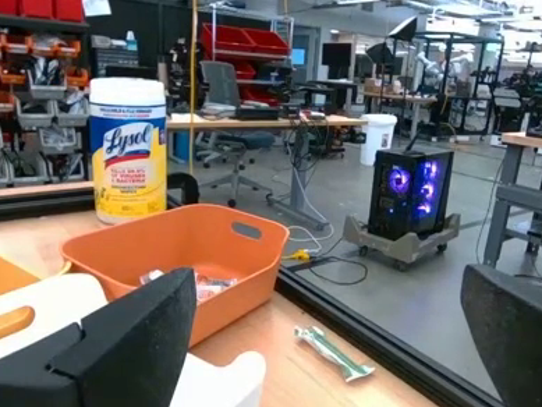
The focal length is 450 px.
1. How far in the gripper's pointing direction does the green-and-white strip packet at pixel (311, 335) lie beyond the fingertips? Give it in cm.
Approximately 26.6 cm.
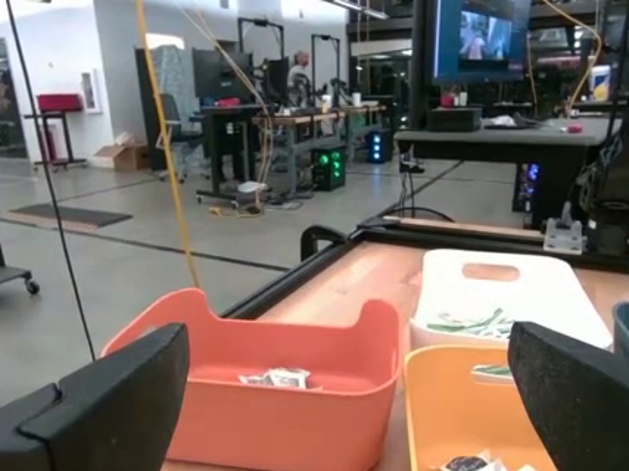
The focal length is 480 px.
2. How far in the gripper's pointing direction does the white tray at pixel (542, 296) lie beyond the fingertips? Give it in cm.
Approximately 30.9 cm.
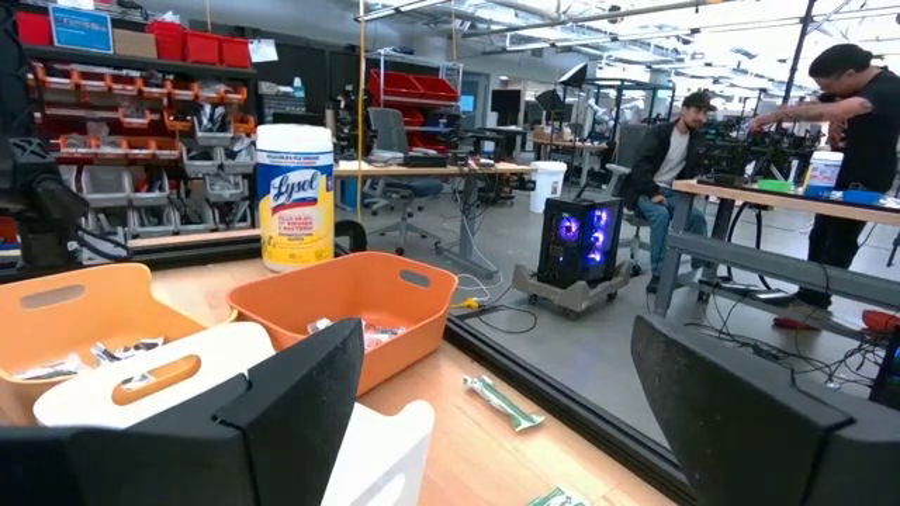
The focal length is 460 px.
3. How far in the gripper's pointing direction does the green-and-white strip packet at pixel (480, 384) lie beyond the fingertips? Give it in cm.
Approximately 26.6 cm.
